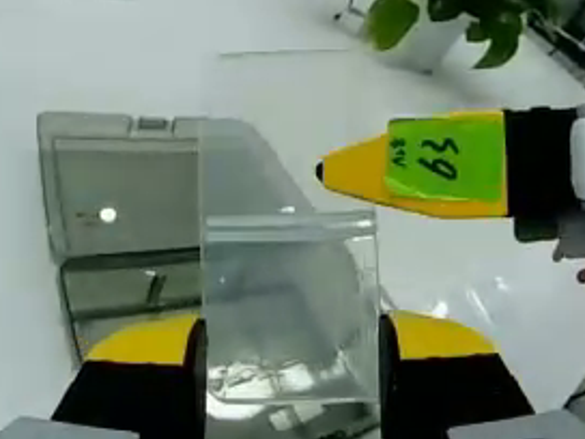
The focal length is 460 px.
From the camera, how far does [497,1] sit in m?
0.53

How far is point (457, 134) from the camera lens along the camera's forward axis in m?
0.11

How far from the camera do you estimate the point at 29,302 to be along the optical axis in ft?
0.68

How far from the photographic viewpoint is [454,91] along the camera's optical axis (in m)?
0.69

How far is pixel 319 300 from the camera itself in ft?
0.41

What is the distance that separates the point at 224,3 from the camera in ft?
1.79

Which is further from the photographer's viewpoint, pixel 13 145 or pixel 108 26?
pixel 108 26

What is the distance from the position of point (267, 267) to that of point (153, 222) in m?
0.14

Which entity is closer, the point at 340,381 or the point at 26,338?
the point at 340,381

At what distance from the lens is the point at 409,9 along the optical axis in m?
0.56

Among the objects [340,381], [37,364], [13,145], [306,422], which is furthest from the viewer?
[13,145]

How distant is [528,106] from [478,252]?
605mm

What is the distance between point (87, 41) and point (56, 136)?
0.17 meters

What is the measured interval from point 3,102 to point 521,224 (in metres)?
0.33

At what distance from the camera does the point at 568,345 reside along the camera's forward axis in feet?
1.22

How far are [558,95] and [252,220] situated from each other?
128.6 centimetres

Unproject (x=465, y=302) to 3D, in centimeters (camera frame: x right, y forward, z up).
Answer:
(14.1, 35.5, -7.4)

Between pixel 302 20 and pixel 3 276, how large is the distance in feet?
1.81

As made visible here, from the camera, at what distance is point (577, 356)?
0.36m

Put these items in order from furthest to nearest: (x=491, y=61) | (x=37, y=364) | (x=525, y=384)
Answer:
1. (x=491, y=61)
2. (x=525, y=384)
3. (x=37, y=364)

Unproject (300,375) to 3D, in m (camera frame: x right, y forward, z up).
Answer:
(0.002, 0.122, -0.044)

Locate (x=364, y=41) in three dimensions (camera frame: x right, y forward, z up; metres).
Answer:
(0.114, 0.660, 0.273)

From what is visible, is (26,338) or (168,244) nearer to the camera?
(26,338)
